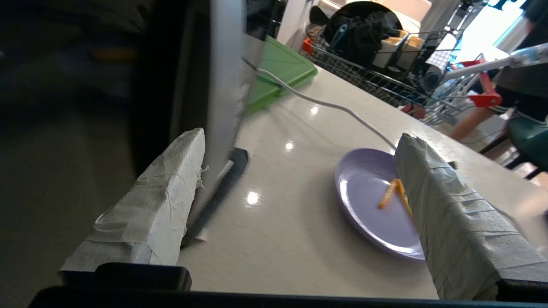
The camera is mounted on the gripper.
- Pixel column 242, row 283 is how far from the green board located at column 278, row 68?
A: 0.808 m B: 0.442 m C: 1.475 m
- B
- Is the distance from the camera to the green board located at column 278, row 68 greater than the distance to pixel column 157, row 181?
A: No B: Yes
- B
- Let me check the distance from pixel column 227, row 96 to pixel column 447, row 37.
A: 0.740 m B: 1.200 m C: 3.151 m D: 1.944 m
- B
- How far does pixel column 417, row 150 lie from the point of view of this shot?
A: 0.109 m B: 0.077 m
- A
